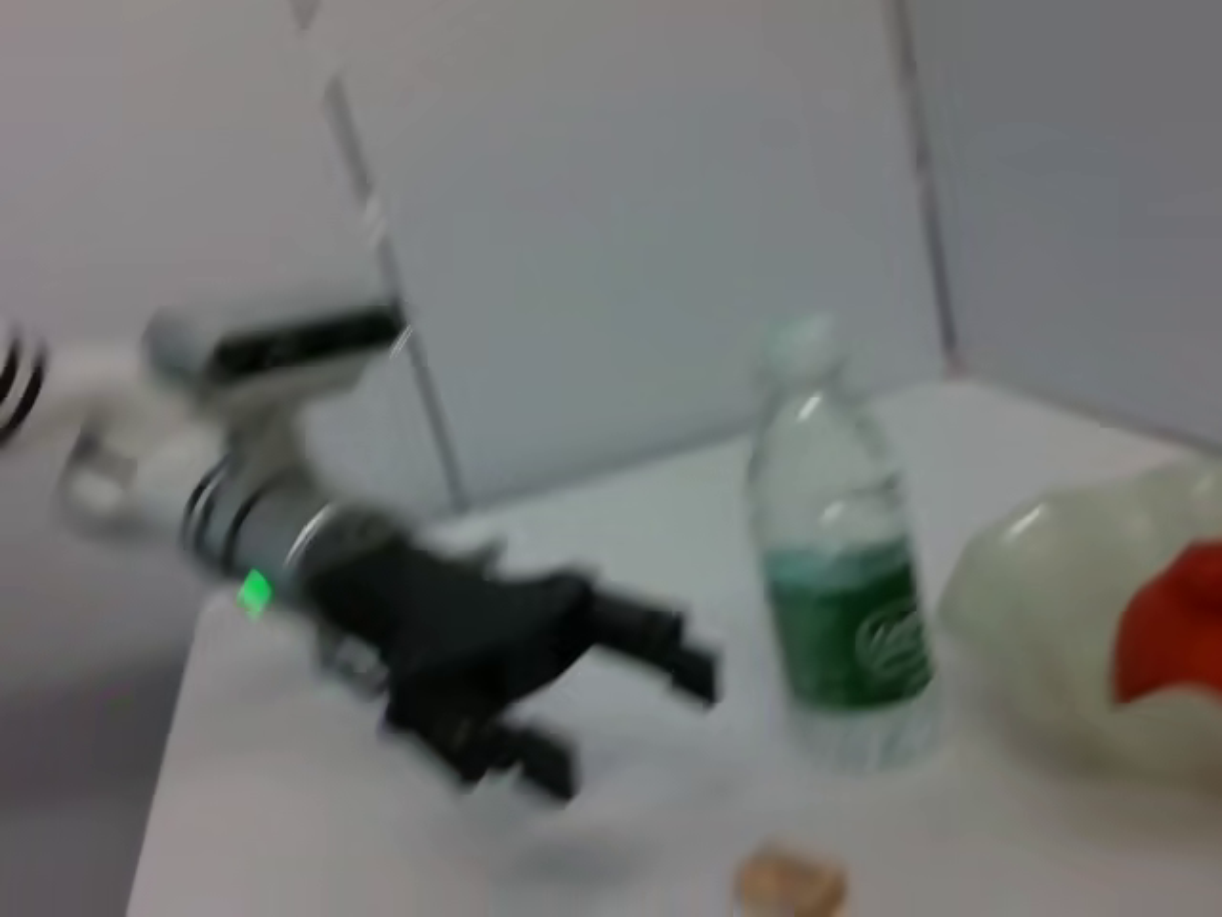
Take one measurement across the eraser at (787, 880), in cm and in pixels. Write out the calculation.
True span ~ 3.7 cm
Opposite edges: (734, 880), (846, 880)
Apparent span = 846 - 734 = 112 px
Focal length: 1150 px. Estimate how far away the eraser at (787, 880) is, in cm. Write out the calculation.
Depth = focal length * true span / apparent span = 1150 * 3.7 / 112 = 38.0 cm
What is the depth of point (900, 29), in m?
0.834
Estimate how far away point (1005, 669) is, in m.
0.412
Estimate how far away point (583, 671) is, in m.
0.579
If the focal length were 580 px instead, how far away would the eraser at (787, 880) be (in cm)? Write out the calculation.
Depth = focal length * true span / apparent span = 580 * 3.7 / 112 = 19.2 cm
